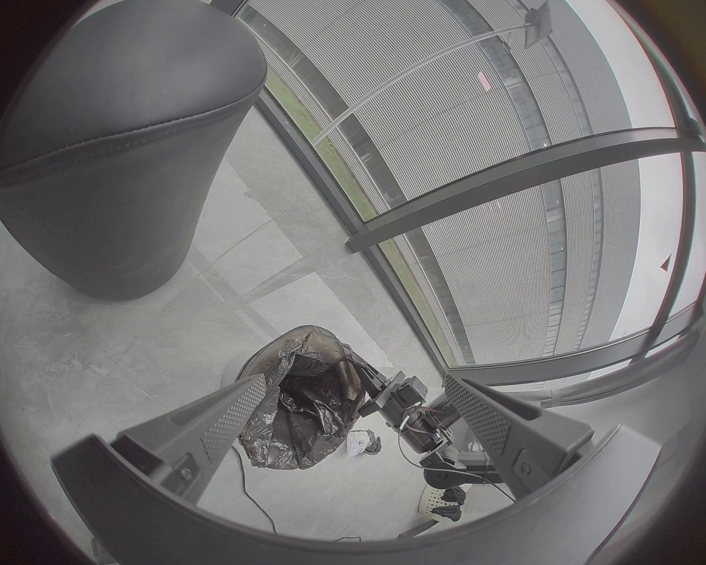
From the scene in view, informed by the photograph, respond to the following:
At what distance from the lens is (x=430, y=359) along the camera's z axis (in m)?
1.38

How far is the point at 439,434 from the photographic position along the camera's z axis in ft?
0.84

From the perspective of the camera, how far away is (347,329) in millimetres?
783

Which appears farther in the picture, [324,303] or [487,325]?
[487,325]

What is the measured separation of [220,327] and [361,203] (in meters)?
0.79

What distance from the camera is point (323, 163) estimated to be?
0.80 m

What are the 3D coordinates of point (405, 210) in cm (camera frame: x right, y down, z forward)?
(21.8, -29.9, 74.7)

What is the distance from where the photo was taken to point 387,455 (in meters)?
0.76

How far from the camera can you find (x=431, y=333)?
51.95 inches

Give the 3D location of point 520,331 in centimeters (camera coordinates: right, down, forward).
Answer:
(116.4, 33.8, 102.7)

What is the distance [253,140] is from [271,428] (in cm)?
90.6

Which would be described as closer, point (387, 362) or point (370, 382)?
point (370, 382)

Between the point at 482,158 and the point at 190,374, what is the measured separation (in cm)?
116.6

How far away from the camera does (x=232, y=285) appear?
0.48 meters

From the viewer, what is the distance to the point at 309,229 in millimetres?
740

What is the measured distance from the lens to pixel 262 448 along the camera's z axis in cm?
21.6

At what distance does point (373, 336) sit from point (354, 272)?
0.32 meters

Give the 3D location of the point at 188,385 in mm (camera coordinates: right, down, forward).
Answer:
(-385, 241, 329)

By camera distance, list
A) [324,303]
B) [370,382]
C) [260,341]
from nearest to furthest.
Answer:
[370,382] → [260,341] → [324,303]

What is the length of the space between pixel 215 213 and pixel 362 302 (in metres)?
0.68

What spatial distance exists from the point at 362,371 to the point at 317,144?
0.92m

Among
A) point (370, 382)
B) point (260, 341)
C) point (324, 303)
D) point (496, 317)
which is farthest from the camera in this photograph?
point (496, 317)
